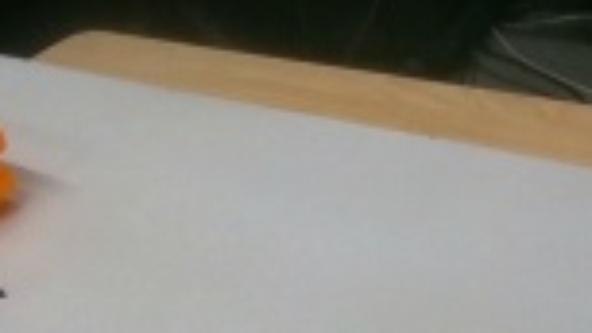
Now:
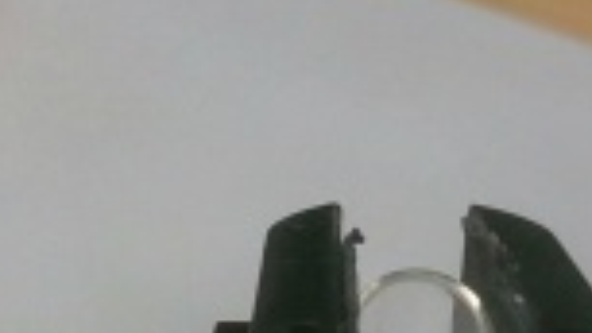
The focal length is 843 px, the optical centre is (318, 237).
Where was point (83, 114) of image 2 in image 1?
[156, 266]
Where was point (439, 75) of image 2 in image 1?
[446, 203]
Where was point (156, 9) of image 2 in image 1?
[207, 179]
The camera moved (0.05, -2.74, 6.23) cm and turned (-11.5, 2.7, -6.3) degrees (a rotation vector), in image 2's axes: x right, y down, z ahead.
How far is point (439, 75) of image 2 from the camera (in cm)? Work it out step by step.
Match in image 1: (446, 203)
Lens distortion: small
With the camera's turn undone = (446, 203) rotated by (11.5, -2.7, 6.3) degrees = (421, 43)
Parallax in y = 43 - 75 = -32 px
Pixels from centre = 43 - 237 = -194 px
Depth = (focal length · move down - pixels from centre · move ahead) / parallax = (843 · (-2.74) - (-194) · 6.23) / (-32) = (-2309.82 - (-1208.62)) / (-32) = -1101.2 / (-32) = 34.4 cm
